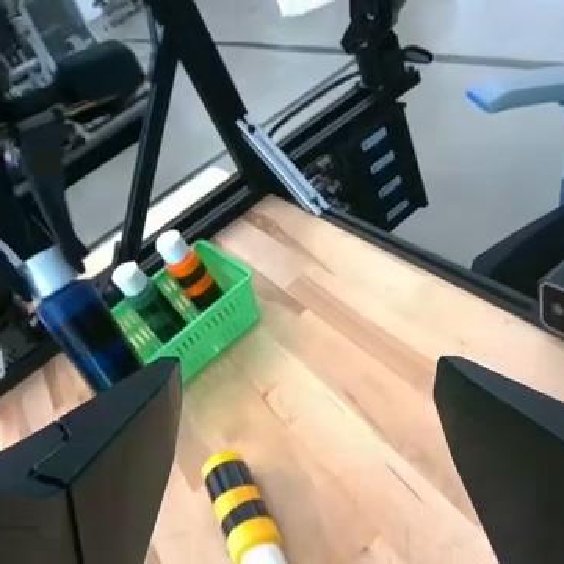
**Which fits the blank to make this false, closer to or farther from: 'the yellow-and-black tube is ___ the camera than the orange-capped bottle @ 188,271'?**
farther from

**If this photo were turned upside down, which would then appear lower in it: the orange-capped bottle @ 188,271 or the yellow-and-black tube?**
the orange-capped bottle

